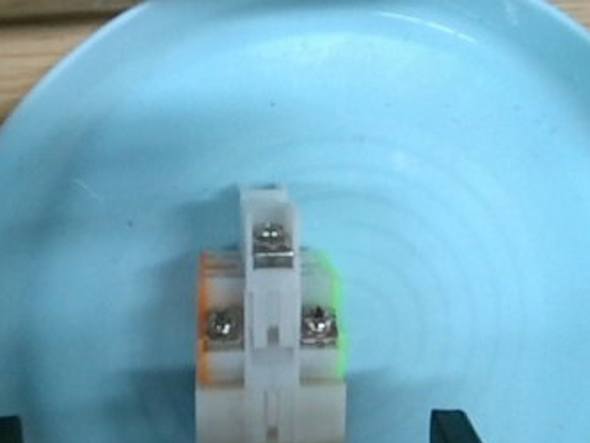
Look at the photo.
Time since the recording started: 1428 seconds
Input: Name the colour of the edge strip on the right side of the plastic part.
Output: bright green
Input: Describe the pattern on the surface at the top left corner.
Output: wood grain
Input: Give the two-axis move, ignoring depth, that centers the gripper on the plate at column 534, row 198. Give it in mm.
Output: 76 mm right / 54 mm up
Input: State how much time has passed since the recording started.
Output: 1428 seconds have passed since the recording started.
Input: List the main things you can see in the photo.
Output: plate, plastic part with screws, wooden surface, gripper tips
Input: The gripper needs to line up with the point at column 263, row 347; what side-to-side move does that take, in mm?
Output: 8 mm right
